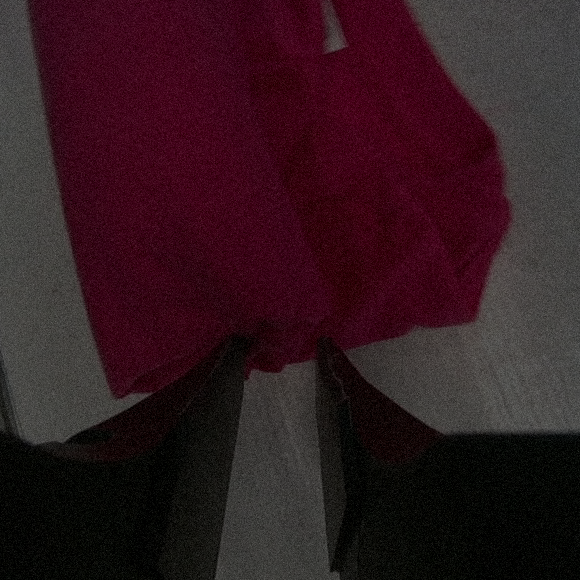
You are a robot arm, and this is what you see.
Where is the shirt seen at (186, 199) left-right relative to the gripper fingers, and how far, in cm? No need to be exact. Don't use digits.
Left: three centimetres.

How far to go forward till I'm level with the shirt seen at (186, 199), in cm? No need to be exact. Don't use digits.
Four centimetres.

